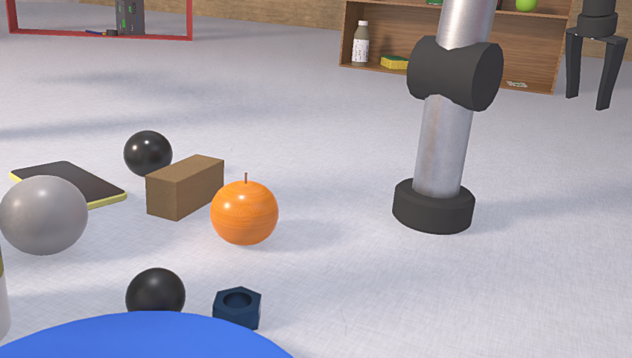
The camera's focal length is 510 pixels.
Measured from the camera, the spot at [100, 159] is 662 millimetres away.
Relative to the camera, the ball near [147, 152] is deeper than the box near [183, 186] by 78 millimetres.
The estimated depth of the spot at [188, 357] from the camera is 308 millimetres.
